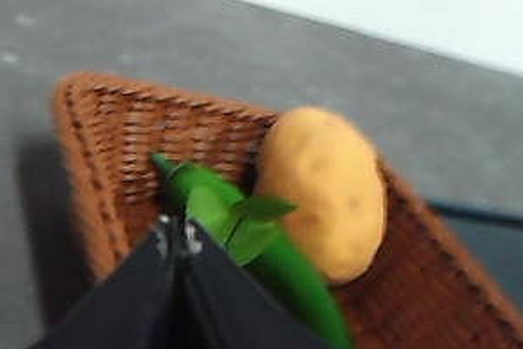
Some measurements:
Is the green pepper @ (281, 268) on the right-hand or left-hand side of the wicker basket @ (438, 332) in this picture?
left
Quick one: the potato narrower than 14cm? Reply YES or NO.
YES
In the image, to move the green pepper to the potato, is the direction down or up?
up
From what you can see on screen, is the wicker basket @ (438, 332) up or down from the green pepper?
down
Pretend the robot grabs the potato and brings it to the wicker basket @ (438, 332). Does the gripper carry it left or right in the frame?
right
